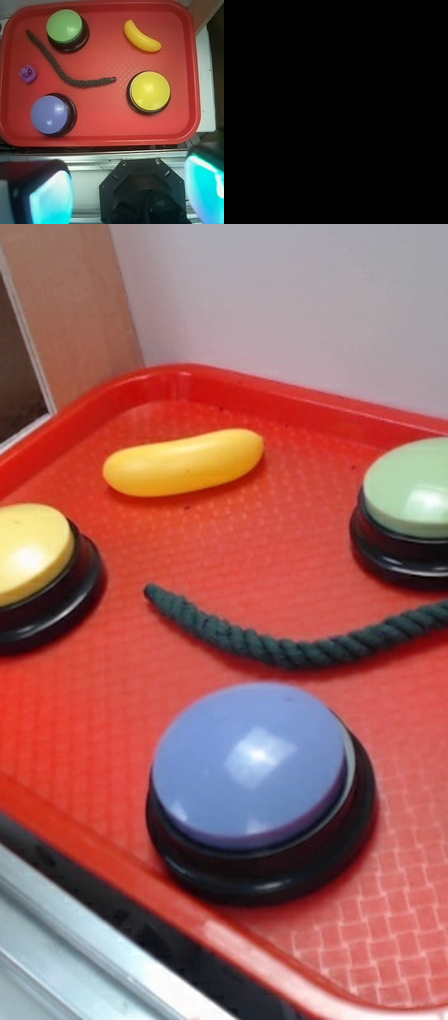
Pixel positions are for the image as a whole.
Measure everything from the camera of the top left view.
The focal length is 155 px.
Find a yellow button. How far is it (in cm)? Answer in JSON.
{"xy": [149, 92], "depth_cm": 28.2}
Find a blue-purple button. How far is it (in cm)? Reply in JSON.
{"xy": [52, 114], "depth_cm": 27.0}
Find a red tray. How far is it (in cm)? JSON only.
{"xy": [103, 128], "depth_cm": 30.5}
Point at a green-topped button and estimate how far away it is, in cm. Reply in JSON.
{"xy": [67, 29], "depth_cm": 28.1}
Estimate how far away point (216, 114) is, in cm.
32.6
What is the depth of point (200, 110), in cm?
30.5
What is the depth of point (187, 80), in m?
0.317
